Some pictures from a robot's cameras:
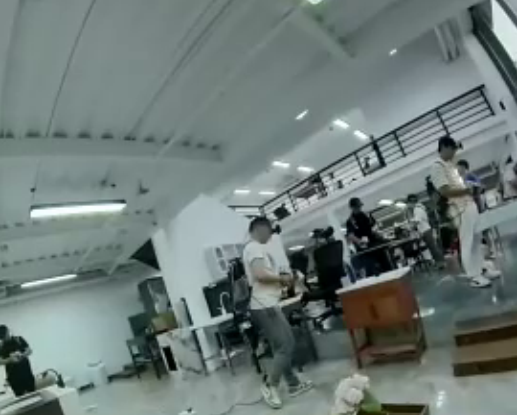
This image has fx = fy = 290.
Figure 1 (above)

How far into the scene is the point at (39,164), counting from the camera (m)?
2.49 meters

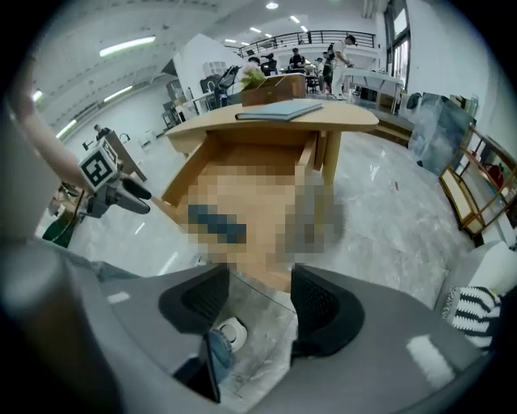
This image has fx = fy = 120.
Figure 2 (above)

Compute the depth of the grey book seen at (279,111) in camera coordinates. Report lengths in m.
0.21 meters

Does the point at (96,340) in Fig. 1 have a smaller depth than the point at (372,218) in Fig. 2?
no

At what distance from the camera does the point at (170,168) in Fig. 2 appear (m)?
1.25 meters

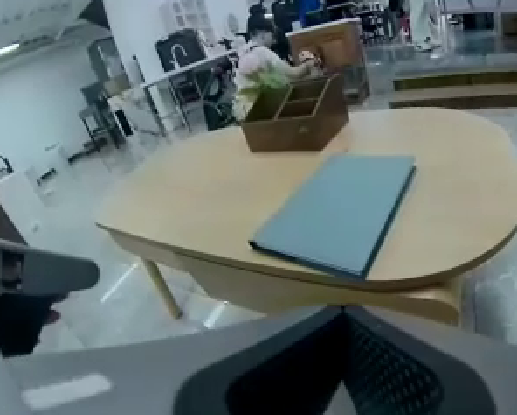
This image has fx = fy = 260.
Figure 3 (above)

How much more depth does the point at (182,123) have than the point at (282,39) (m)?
1.20 meters

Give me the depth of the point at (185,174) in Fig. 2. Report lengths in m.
0.33 meters

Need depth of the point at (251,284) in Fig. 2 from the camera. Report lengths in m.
0.41 meters

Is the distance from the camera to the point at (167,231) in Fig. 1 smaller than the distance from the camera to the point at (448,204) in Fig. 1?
no

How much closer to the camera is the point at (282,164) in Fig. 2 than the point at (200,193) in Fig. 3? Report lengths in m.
0.23 meters

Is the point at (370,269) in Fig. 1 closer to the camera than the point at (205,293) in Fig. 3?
no

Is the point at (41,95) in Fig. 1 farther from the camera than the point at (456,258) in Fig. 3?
yes

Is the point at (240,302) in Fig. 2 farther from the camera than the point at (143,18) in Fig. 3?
no

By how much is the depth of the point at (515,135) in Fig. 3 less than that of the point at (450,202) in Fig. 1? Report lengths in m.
2.07 meters

